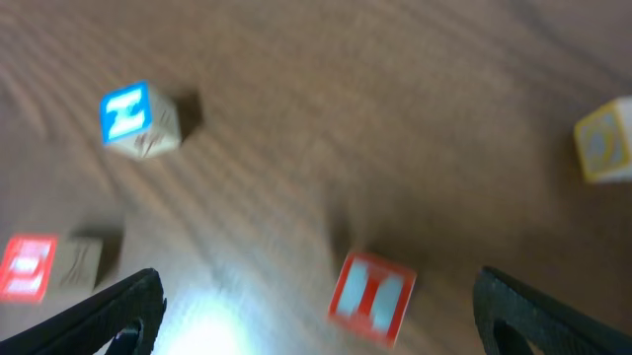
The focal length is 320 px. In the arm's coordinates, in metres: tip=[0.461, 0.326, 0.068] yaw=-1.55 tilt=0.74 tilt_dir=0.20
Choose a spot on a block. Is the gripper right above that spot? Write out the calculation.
Block: pixel (376, 281)
Going straight down, the gripper lands at: (329, 288)
Gap right in the picture ≈ 0.020 m
Gap up in the picture ≈ 0.003 m
Picture right, in the arm's axes = (cos(yaw), sin(yaw)) = (cos(-1.55), sin(-1.55)) = (0.021, -1.000)
Picture up, in the arm's axes = (-sin(yaw), cos(yaw)) = (1.000, 0.021)
Move = gap right * picture right + gap up * picture up = 0.020 * (0.021, -1.000) + 0.003 * (1.000, 0.021) = (0.003, -0.020) m
Goal = tip + move = (0.461, 0.326) + (0.003, -0.020) = (0.464, 0.306) m
Distance to move = sqrt(0.003^2 + (-0.020)^2) = 0.02022 m
Lined up (within 0.02 m)? 0.02022 >= 0.02, so no
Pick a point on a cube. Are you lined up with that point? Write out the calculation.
Cube: pixel (139, 113)
Going straight down, the gripper lands at: (329, 288)
Gap right in the picture ≈ -0.103 m
Gap up in the picture ≈ 0.089 m
Picture right, in the arm's axes = (cos(yaw), sin(yaw)) = (cos(-1.55), sin(-1.55)) = (0.021, -1.000)
Picture up, in the arm's axes = (-sin(yaw), cos(yaw)) = (1.000, 0.021)
Move = gap right * picture right + gap up * picture up = -0.103 * (0.021, -1.000) + 0.089 * (1.000, 0.021) = (0.087, 0.105) m
Goal = tip + move = (0.461, 0.326) + (0.087, 0.105) = (0.548, 0.431) m
Distance to move = sqrt(0.087^2 + 0.105^2) = 0.136 m
Lined up (within 0.02 m)? 0.136 >= 0.02, so no
